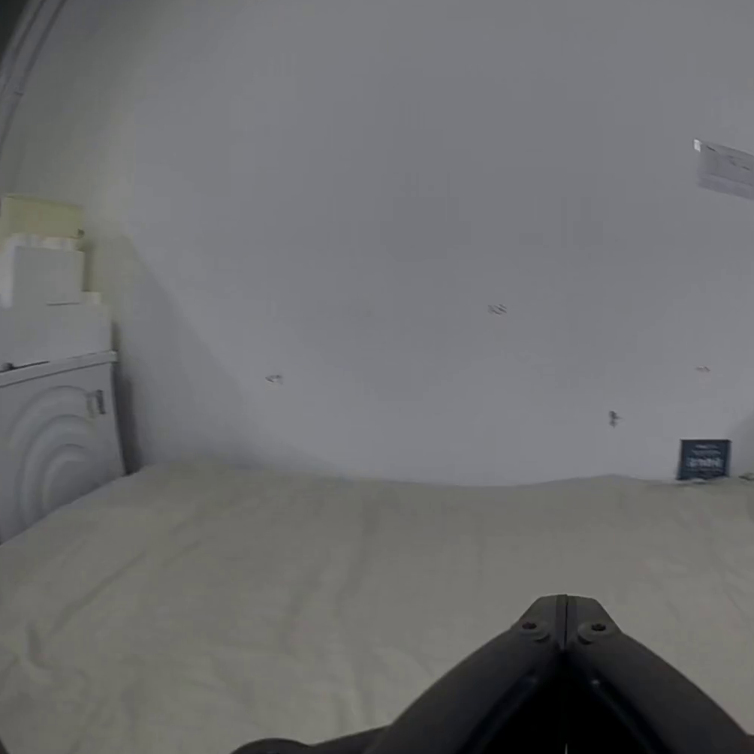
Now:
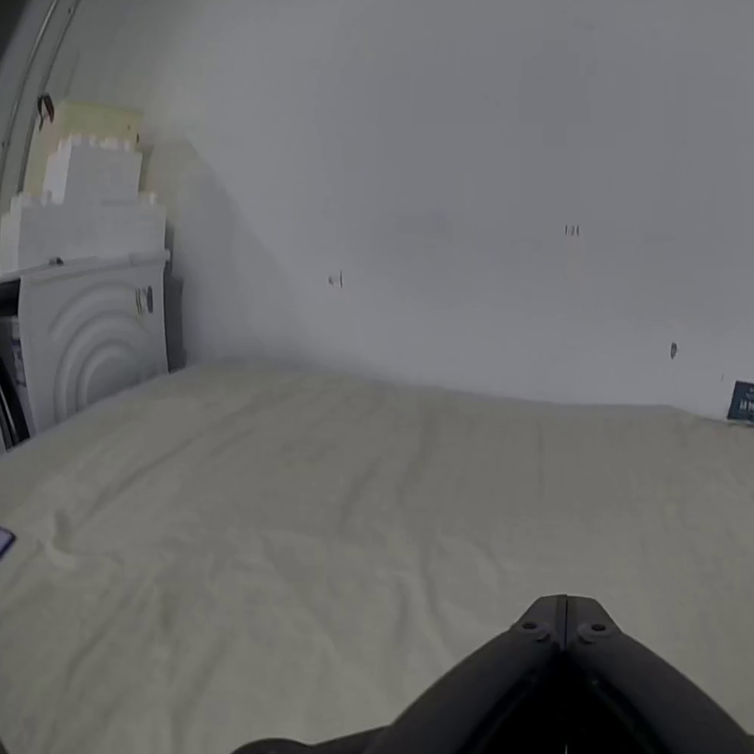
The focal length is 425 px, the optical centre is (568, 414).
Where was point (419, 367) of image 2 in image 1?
[363, 461]
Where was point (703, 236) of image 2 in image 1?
[631, 300]
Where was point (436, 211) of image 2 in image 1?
[364, 304]
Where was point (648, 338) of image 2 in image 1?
[586, 409]
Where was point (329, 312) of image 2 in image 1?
[271, 411]
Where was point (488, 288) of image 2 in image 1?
[422, 377]
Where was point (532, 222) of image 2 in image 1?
[459, 307]
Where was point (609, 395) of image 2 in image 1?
[554, 470]
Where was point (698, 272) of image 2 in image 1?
[630, 337]
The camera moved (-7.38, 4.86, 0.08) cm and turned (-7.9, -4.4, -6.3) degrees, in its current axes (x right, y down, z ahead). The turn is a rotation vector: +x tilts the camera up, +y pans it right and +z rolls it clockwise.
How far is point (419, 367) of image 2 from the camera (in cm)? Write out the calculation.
Match in image 1: (363, 461)
Lens distortion: too large to triangulate
Depth by eye ≈ 115.4 cm
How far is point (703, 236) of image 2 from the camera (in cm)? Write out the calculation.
Match in image 1: (631, 300)
Lens distortion: too large to triangulate
Depth by eye ≈ 109.4 cm
